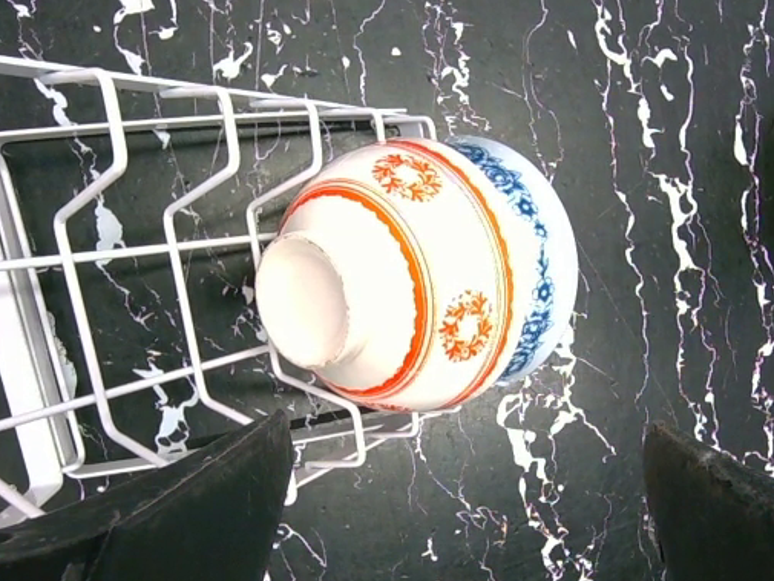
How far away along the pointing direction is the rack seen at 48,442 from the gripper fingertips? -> 0.062m
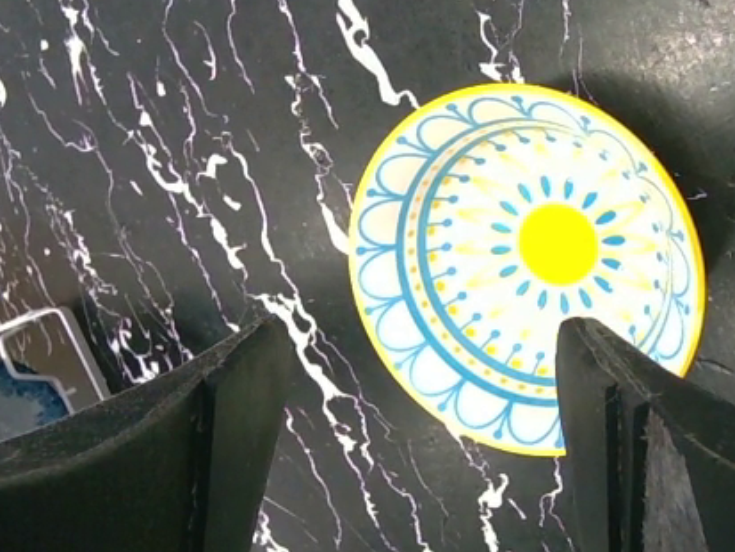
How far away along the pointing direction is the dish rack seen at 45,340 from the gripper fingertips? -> 0.166m
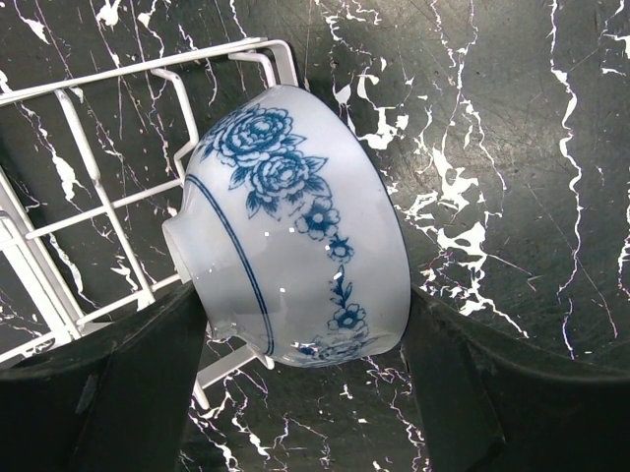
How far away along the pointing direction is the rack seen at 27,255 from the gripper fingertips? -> 0.067m
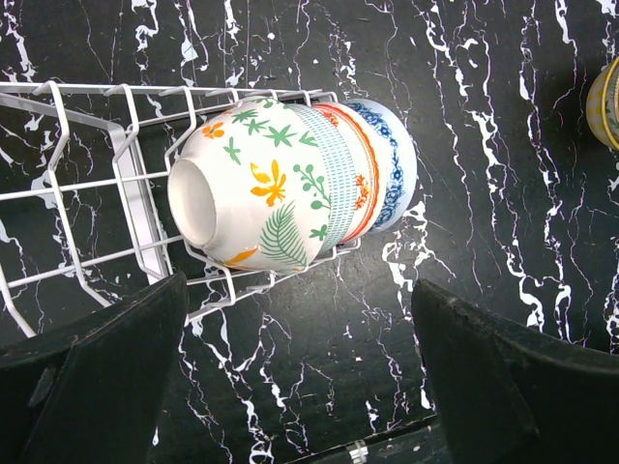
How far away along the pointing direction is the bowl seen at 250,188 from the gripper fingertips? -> 0.066m
